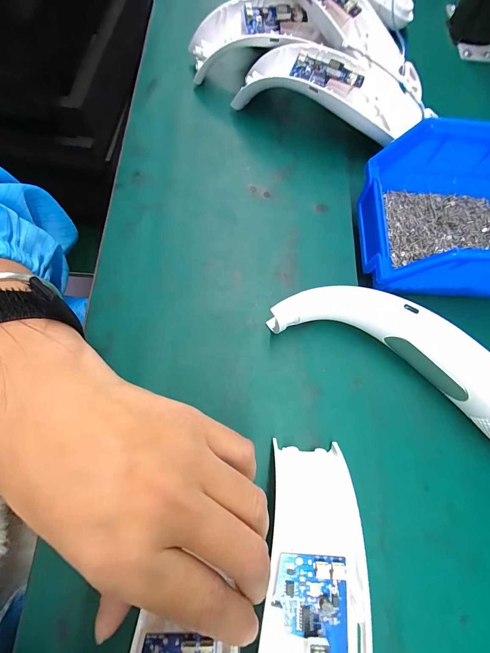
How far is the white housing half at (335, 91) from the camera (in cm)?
27.6
